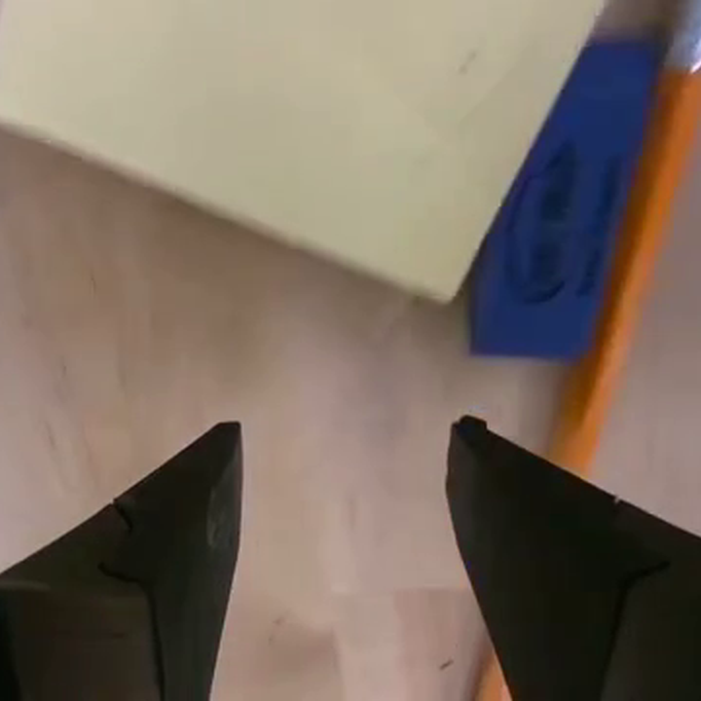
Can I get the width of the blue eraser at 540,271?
1.8 cm
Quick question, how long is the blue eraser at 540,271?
5.0 cm
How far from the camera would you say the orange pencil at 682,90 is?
9.8 cm
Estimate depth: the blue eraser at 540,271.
10.5 cm
